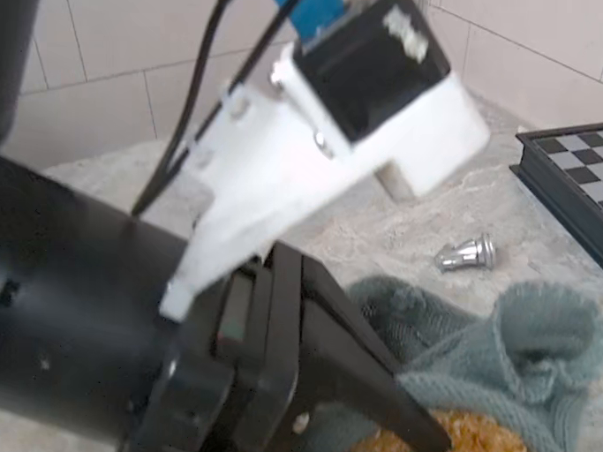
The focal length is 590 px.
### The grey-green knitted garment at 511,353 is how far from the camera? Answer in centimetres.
19.9 cm.

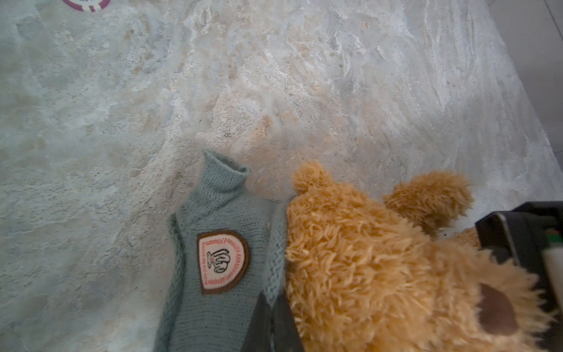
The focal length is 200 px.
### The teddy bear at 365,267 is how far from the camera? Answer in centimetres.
8.6 cm.

